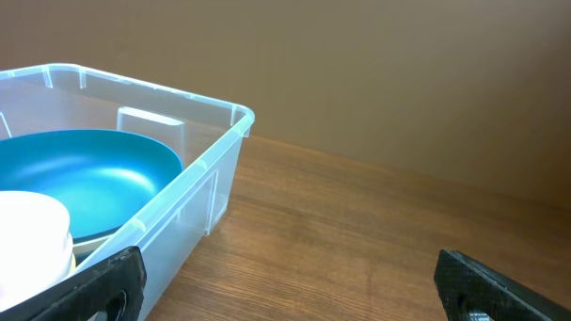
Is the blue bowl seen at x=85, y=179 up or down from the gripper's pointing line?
In gripper coordinates, the vertical direction toward the blue bowl seen at x=85, y=179 is down.

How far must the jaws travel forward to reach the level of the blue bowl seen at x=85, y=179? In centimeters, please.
Approx. 23.9 cm.

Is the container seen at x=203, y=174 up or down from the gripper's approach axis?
In the gripper's frame, pointing straight at the container seen at x=203, y=174 requires the gripper to move down.

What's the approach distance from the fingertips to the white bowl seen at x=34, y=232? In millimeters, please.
Looks like 53 mm.

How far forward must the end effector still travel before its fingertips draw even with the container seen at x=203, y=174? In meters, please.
0.142 m from the fingertips.

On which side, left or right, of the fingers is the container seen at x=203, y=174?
left

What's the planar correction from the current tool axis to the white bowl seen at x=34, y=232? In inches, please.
It's 5.4 in to the left and 1.3 in down in the gripper's frame.

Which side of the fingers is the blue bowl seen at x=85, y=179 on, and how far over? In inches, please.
Something like 10.0 in to the left.

